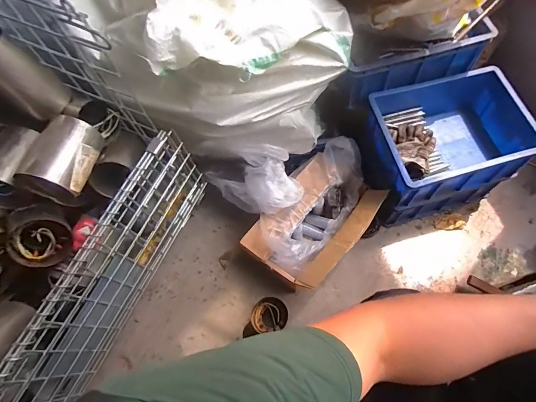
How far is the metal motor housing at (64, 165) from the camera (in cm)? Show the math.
Edge pixels: (79, 118), (41, 196)
True size: about 16.0 cm
Apparent size = sqrt((79 - 41)^2 + (196 - 118)^2) = 87 px
Focal length: about 320 px
Depth = focal length * true size / apparent size = 320 * 16.0 / 87 = 58.9 cm
